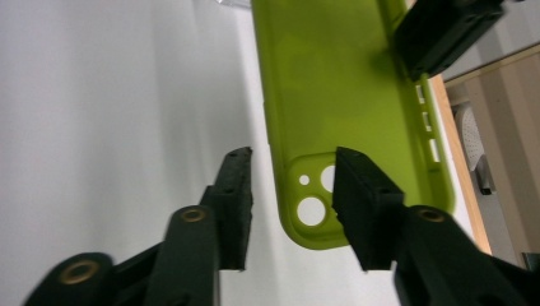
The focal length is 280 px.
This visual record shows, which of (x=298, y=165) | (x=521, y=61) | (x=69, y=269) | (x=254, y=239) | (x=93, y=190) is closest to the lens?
(x=69, y=269)

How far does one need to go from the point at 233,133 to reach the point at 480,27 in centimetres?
15.7

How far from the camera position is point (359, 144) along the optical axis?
0.13 meters

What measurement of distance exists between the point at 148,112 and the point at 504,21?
1493 millimetres

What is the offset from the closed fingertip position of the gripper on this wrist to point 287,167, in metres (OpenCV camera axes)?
(-0.001, 0.000, 0.012)

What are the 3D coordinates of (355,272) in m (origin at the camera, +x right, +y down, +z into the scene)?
(0.079, 0.109, 0.251)

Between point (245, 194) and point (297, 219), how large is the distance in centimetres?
4.4

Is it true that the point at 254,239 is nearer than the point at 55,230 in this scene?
No

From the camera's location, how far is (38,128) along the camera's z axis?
14.8 centimetres

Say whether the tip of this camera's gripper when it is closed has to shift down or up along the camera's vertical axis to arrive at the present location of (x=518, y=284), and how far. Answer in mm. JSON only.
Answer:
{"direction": "down", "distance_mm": 20}

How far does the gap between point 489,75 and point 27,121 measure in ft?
5.11

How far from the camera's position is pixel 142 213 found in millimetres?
166

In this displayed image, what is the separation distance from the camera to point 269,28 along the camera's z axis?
13.5 cm

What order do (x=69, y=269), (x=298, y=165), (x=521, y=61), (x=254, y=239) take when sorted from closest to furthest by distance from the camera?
(x=69, y=269)
(x=298, y=165)
(x=254, y=239)
(x=521, y=61)

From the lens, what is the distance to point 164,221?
0.17 m

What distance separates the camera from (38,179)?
0.14 m

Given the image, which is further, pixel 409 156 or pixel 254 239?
pixel 254 239

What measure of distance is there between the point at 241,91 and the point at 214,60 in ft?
0.10

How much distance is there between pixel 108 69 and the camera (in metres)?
0.17

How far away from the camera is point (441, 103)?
1.535 feet

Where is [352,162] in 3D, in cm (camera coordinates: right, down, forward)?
(2.5, 0.3, 8.5)

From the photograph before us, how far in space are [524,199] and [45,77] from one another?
155.9 centimetres

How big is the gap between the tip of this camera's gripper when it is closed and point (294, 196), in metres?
0.02

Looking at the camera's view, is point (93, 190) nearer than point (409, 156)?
No

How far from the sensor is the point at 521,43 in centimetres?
108.9

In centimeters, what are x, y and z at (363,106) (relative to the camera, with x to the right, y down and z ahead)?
(4.6, -2.3, 13.6)

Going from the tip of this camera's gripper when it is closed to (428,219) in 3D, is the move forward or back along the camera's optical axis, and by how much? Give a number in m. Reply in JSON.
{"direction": "back", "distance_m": 0.048}
